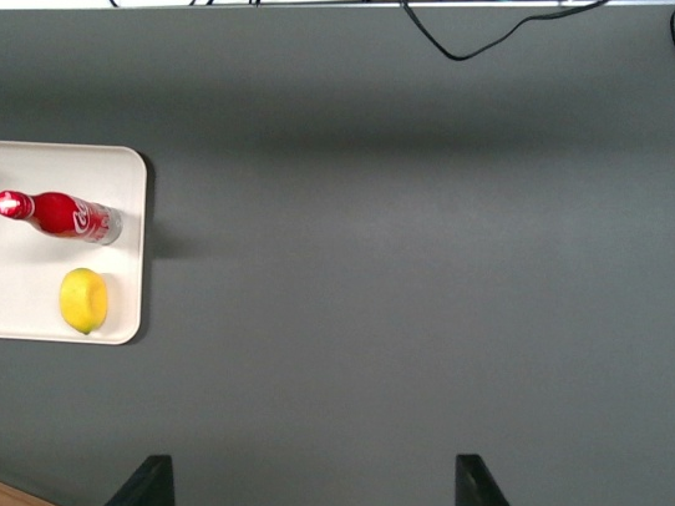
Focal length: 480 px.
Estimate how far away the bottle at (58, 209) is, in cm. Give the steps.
Actual size ≈ 4.9 cm
Edges: (51, 235), (64, 193)
Apparent size = sqrt((64 - 51)^2 + (235 - 193)^2) = 44 px
Distance from the camera = focal length * actual size / apparent size = 480 * 4.9 / 44 = 53.5 cm
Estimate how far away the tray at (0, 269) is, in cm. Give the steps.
Actual size ≈ 27.1 cm
Edges: (32, 339), (42, 143)
Apparent size = sqrt((42 - 32)^2 + (339 - 143)^2) = 196 px
Distance from the camera = focal length * actual size / apparent size = 480 * 27.1 / 196 = 66.4 cm
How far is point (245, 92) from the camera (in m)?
0.653
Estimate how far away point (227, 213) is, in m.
0.655
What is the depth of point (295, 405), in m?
0.657
